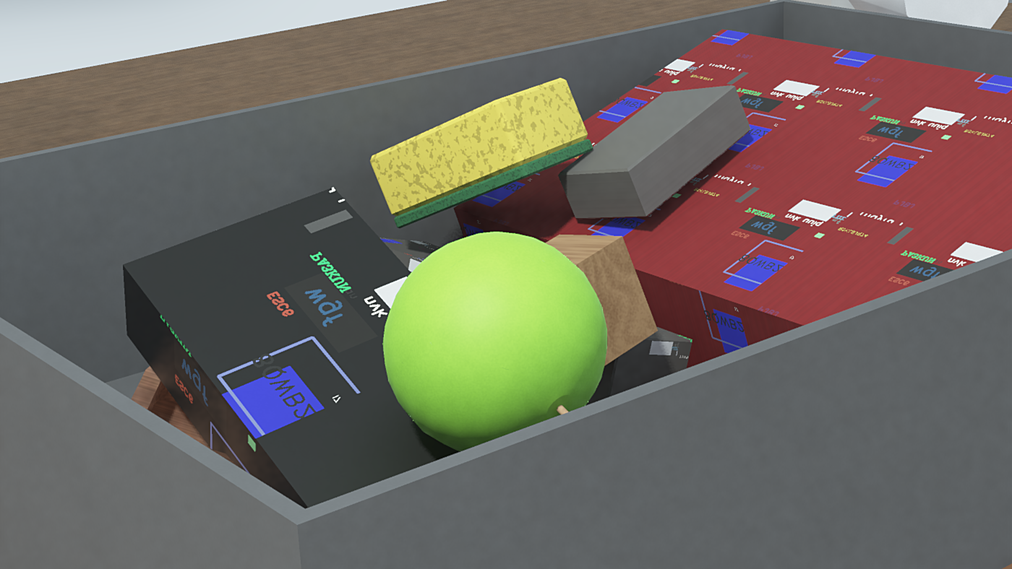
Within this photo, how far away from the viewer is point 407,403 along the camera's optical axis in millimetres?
557

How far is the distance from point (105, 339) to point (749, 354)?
0.406 m

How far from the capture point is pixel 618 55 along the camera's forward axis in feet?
3.182

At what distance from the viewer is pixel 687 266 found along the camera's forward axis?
755 millimetres

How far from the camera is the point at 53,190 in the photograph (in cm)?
77.4

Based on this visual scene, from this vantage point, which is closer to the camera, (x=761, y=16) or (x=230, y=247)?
(x=230, y=247)

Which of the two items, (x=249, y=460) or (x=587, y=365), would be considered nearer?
(x=587, y=365)

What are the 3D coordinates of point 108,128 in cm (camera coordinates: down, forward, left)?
(-42.8, 464.8, 109.2)

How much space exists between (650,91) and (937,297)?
0.390m

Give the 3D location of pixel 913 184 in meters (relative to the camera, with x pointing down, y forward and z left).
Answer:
(-0.045, 0.758, -0.182)

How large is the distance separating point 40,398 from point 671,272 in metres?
0.317

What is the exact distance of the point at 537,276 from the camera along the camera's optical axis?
545 mm

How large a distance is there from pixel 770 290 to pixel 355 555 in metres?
0.338

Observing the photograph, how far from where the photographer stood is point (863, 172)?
2.558 feet

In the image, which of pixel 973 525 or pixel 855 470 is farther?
pixel 973 525

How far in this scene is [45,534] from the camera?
558 mm

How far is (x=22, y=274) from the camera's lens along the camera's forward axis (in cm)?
77.4
